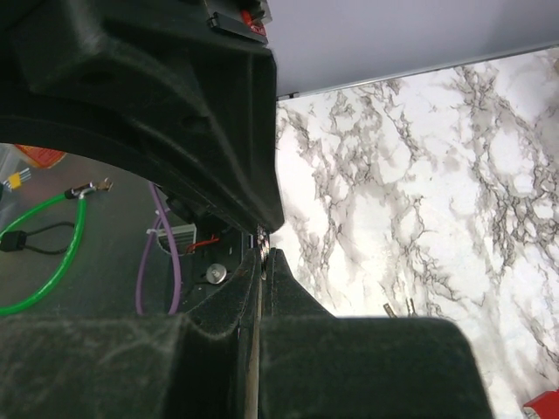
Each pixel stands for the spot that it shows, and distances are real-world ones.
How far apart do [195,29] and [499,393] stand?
0.43 metres

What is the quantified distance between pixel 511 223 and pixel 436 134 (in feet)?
0.56

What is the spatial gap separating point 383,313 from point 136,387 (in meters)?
0.42

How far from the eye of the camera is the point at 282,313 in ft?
0.26

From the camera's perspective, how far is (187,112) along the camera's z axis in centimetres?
9.6

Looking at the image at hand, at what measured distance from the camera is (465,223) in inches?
17.57

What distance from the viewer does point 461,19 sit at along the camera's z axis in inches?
22.39

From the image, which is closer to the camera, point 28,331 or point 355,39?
point 28,331

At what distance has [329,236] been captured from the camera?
48.0 cm

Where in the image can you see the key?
(264,242)

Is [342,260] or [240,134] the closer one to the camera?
[240,134]

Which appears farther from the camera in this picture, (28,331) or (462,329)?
(462,329)

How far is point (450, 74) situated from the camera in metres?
0.58

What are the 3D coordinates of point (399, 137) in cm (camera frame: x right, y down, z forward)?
(18.5, -11.6, 53.8)

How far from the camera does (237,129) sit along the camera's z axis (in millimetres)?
120

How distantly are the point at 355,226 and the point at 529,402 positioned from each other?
262 millimetres

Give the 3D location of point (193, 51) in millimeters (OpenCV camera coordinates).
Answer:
(-23, -42, 90)

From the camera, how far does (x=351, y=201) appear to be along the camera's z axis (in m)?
0.50
